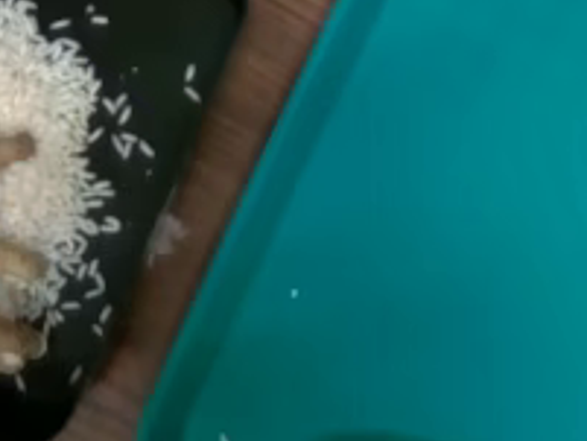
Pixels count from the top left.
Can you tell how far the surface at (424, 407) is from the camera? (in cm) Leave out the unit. 34.2
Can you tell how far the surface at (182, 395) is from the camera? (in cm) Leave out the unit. 34.7
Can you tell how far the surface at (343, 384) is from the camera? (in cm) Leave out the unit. 34.6
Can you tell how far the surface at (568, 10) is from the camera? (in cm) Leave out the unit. 33.5
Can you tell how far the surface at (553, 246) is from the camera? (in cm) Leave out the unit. 33.6
